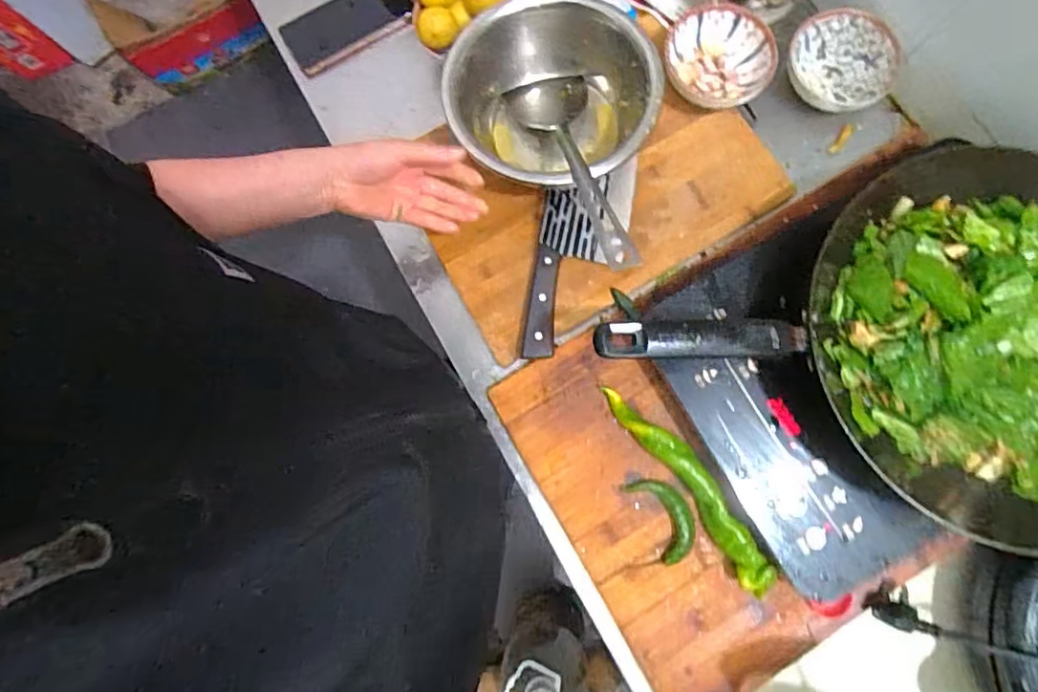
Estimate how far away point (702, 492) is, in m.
0.539
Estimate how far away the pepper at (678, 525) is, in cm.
55.8
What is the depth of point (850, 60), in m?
0.631
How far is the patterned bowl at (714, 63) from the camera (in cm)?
64.0
